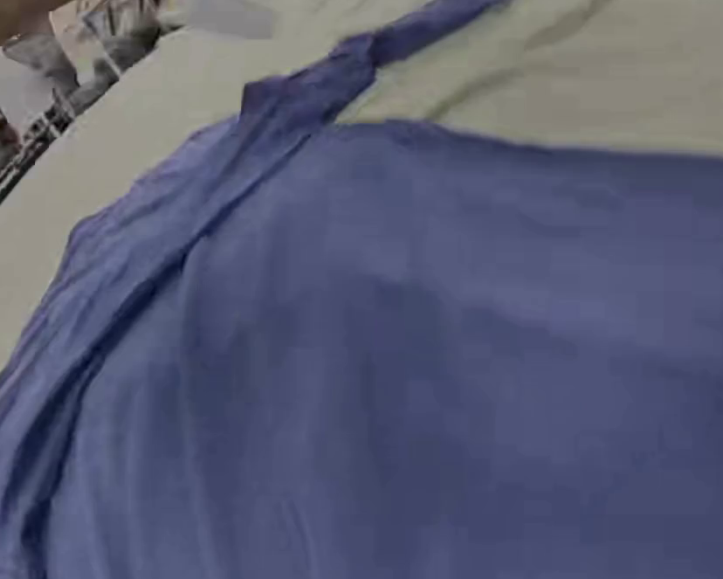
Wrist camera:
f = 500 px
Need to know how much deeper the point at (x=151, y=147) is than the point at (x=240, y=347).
Around 12.1 in deeper.
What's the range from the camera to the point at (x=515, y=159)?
9.7 in.
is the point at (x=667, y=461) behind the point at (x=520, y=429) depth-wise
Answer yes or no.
No
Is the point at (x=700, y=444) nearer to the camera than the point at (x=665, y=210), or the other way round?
Looks like the point at (x=700, y=444).
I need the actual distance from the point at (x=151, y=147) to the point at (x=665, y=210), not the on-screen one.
Around 21.1 in.
